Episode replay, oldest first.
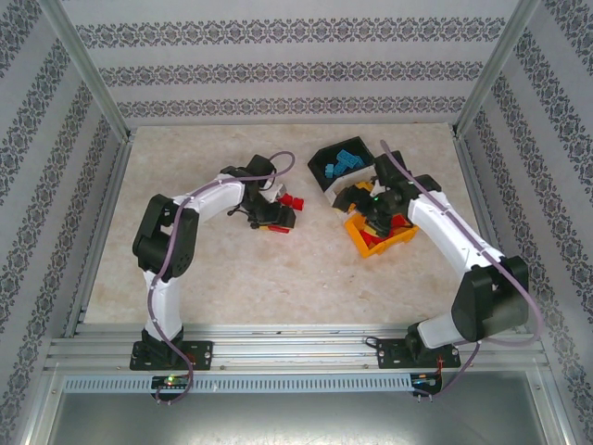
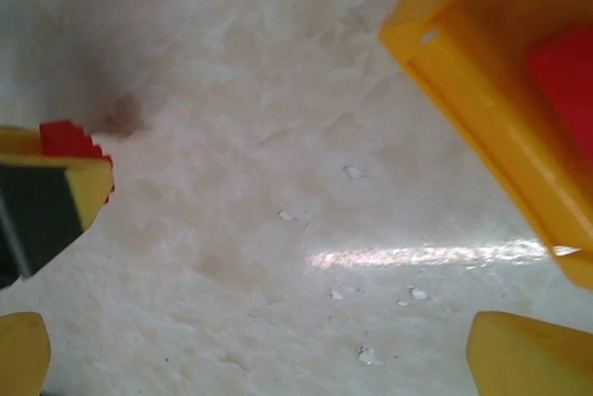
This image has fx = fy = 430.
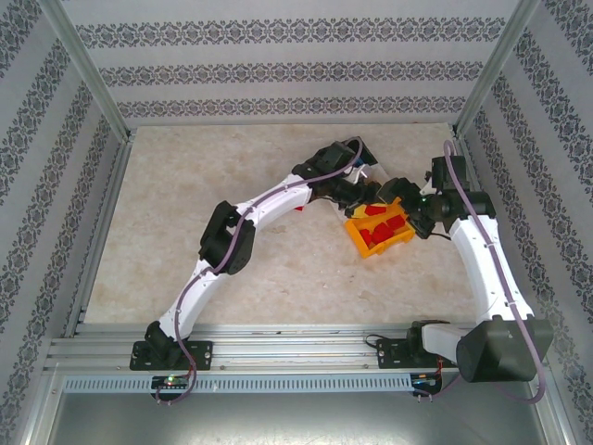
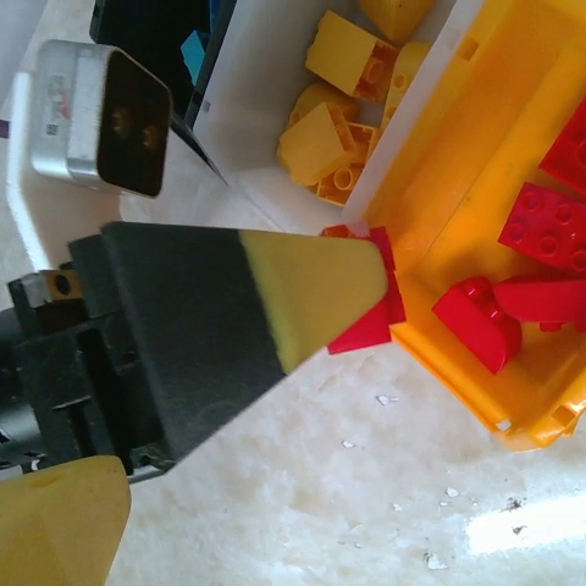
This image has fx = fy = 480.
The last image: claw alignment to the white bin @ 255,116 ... 0.061 m left, 0.046 m up
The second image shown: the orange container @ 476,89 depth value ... 0.140 m
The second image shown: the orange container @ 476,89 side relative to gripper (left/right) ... Right
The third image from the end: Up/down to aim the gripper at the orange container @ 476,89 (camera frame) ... Up
